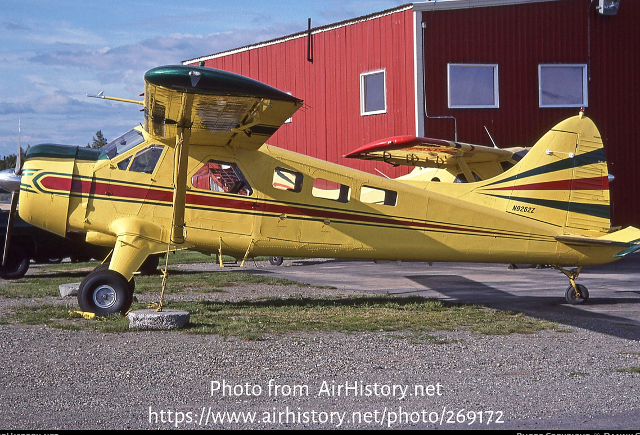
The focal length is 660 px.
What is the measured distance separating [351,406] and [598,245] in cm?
658

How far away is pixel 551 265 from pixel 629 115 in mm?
11016

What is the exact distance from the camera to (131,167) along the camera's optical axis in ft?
30.3

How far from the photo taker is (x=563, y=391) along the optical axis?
17.6 feet

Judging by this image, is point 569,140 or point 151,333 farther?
point 569,140

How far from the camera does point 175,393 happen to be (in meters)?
5.28

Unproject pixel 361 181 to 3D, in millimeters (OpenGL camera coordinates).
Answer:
(609, 530, -9765)

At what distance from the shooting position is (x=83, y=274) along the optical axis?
15.9 meters

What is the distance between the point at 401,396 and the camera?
5.26 metres

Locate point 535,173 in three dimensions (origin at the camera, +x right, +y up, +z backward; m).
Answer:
(3.39, 0.70, -10.40)

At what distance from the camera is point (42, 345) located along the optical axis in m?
7.06

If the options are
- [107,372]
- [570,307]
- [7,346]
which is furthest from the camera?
[570,307]

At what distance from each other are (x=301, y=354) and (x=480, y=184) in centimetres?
503

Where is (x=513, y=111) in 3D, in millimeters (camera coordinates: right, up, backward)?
(5473, 2996, -18729)

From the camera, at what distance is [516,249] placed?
10.1m

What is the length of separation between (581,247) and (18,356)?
7.94 metres

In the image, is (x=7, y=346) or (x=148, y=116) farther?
(x=148, y=116)

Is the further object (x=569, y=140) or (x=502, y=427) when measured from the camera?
(x=569, y=140)

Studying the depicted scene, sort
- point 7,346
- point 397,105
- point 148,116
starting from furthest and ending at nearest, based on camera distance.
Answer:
1. point 397,105
2. point 148,116
3. point 7,346

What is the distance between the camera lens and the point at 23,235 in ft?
49.5

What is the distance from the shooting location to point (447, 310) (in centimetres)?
972

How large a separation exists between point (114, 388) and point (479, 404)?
2.90 m

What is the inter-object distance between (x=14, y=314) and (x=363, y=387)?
5.84 meters
